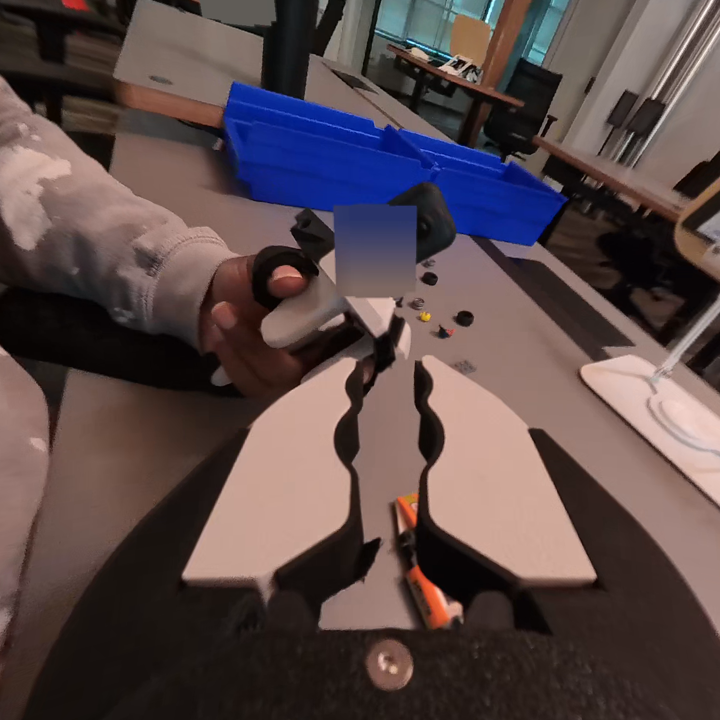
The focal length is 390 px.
Between the spot at (593,382) and the spot at (388,389), the one more in the foreground is the spot at (388,389).
The camera depth at the spot at (426,625) is 20.6 centimeters.
The spot at (239,241) sits 49.8 centimeters from the camera.
In the real scene, the spot at (593,382) and the spot at (14,291) are separated by 56.6 centimeters, point to point.
The spot at (621,319) sits deeper in the scene than the spot at (14,291), by 30.9 centimeters.
The distance from the camera to the spot at (61,327) is 29.6 centimeters.
